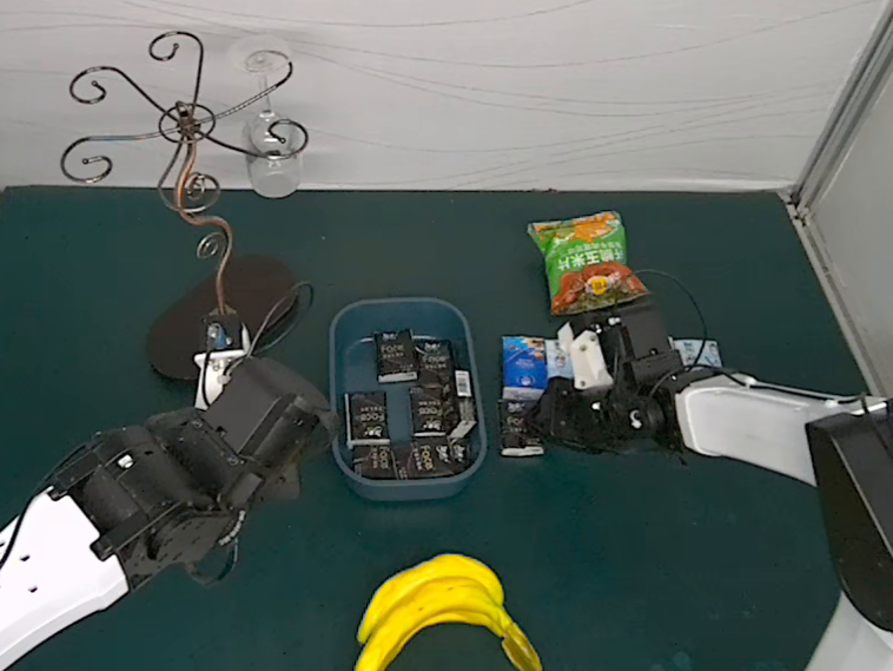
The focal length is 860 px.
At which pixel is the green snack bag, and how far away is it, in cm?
(586, 260), 110.0 cm
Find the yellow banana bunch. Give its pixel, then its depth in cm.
(449, 586), 82.1 cm
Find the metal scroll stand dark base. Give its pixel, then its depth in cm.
(244, 306), 108.9 cm
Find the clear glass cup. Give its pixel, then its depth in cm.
(273, 171), 101.4 cm
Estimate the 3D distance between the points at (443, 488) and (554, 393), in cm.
16.1
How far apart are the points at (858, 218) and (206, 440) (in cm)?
100.8
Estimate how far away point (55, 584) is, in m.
0.46
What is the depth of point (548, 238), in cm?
113.8
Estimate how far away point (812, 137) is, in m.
1.22
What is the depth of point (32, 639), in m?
0.47
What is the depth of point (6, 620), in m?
0.45
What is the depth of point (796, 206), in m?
1.25
